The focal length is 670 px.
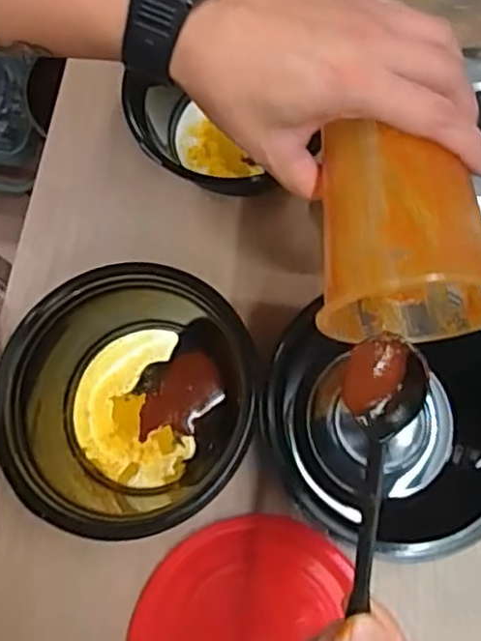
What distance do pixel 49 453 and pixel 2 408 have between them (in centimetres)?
6.1

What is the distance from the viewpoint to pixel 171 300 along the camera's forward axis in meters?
0.53

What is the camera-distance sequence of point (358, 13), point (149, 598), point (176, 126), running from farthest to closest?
point (176, 126) > point (149, 598) > point (358, 13)

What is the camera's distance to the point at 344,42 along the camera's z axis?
0.871 feet

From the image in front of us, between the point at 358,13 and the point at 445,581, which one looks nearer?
the point at 358,13

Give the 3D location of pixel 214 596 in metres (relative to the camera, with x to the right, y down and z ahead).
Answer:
(-0.016, 0.182, 0.496)

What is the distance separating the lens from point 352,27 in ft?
0.88

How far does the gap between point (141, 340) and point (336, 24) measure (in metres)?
0.33

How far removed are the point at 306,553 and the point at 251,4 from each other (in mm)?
369

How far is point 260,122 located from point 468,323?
13.8cm

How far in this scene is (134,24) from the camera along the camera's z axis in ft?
0.89

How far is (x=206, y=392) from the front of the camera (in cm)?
53.0

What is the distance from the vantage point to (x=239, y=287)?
1.819ft

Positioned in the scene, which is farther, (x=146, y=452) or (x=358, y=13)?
(x=146, y=452)

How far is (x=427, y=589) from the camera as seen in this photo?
0.51 metres

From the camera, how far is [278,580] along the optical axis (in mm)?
493

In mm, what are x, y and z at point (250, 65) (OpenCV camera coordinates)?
(4, -110, 272)

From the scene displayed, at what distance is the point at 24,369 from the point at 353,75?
0.971 feet

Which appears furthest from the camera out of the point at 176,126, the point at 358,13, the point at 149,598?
the point at 176,126

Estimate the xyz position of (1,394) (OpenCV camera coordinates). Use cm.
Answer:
(-15.3, 4.4, 45.5)

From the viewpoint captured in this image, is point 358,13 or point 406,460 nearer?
point 358,13

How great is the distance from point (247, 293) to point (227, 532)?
176 mm

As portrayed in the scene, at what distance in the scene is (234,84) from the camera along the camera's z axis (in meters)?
0.28
